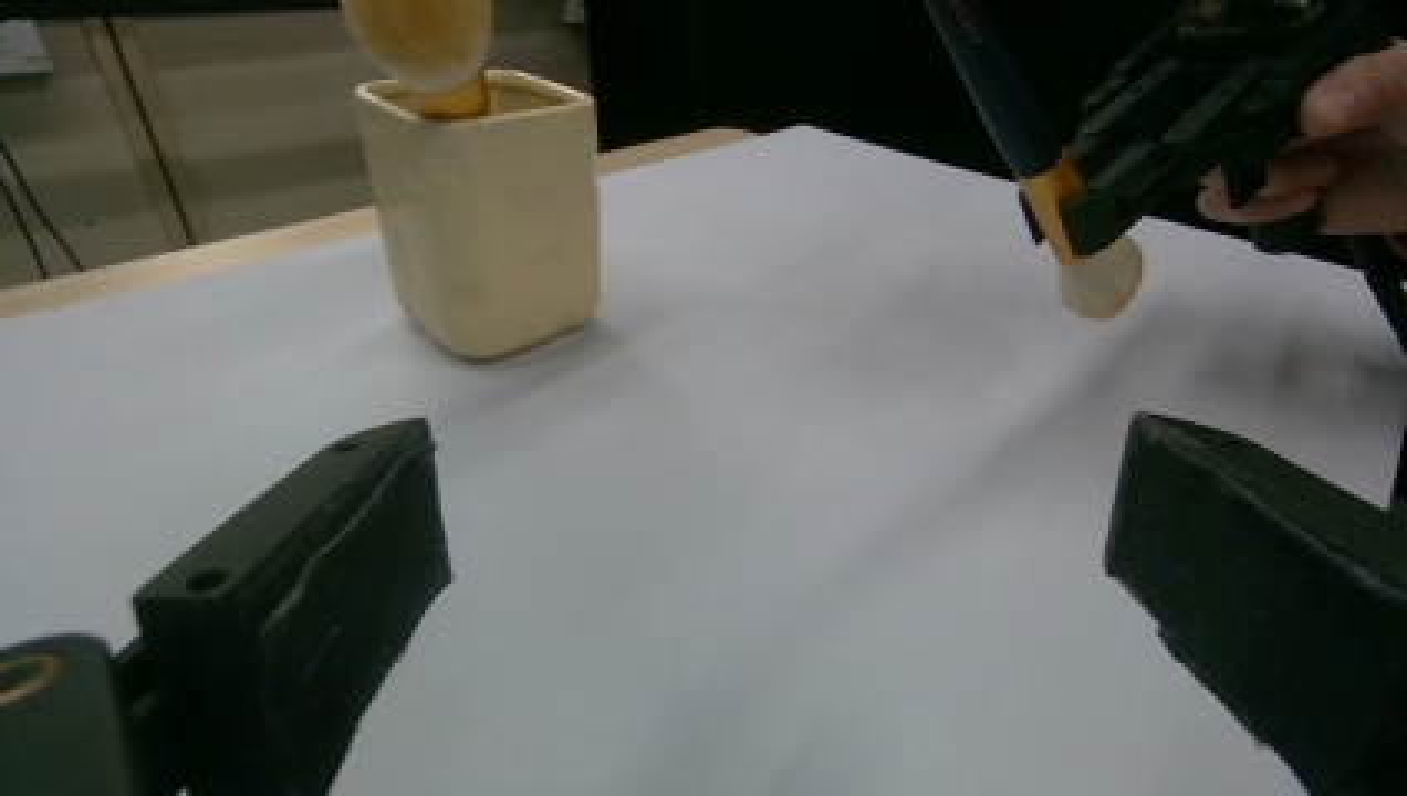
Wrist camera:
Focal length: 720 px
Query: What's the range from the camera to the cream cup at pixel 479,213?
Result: 28.6 centimetres
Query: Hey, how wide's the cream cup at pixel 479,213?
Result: 9.6 centimetres
